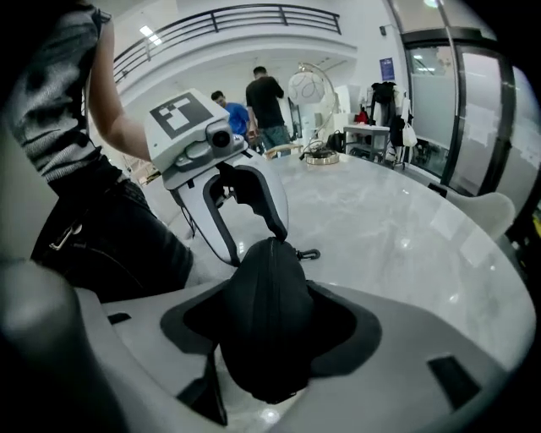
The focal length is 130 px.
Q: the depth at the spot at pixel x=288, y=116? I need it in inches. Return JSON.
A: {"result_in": 182.3}
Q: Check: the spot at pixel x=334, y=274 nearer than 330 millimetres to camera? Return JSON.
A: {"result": true}
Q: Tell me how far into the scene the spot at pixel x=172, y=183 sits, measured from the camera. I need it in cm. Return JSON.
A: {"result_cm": 10.5}
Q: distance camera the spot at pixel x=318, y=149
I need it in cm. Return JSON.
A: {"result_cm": 48.7}
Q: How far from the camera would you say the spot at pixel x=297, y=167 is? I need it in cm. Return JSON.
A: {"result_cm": 49.8}
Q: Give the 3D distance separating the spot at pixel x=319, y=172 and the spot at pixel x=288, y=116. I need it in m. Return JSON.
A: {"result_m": 6.108}
